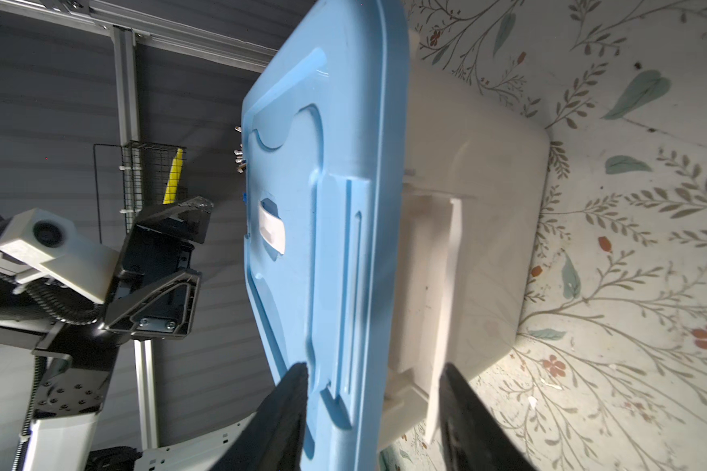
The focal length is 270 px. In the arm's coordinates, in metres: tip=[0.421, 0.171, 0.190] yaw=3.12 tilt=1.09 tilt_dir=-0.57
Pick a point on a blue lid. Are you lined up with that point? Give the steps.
Blue lid: at (343, 236)
Where the gripper would land if lowered vertically: (587, 302)
Gap right in the picture ≈ -0.018 m
Gap up in the picture ≈ 0.046 m
Picture right, in the arm's axes = (cos(yaw), sin(yaw)) = (cos(3.12), sin(3.12)) = (-1.000, 0.022)
Picture up, in the arm's axes = (-sin(yaw), cos(yaw)) = (-0.022, -1.000)
Move = gap right * picture right + gap up * picture up = -0.018 * (-1.000, 0.022) + 0.046 * (-0.022, -1.000) = (0.017, -0.046) m
Goal = tip + move = (0.421, 0.171) + (0.017, -0.046) = (0.438, 0.125) m
Distance to move = sqrt(0.017^2 + (-0.046)^2) = 0.049 m
Lined up (within 0.02 m)? 0.049 >= 0.02, so no
